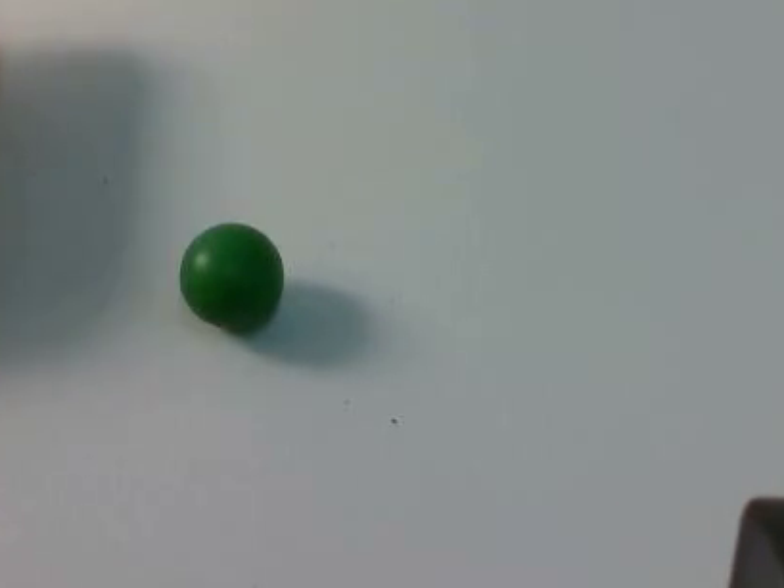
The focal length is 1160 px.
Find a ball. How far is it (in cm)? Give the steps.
Pixel: (230, 276)
Opposite edges: (184, 252), (280, 300)
Apparent size = √((280 − 184)² + (300 − 252)²) = 107 px
True size ≈ 4.4 cm
Distance = focal length × true size ÷ apparent size = 1160 × 4.4 ÷ 107 = 47.7 cm
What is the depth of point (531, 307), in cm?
50.4
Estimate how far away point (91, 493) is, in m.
0.446
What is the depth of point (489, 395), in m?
0.473
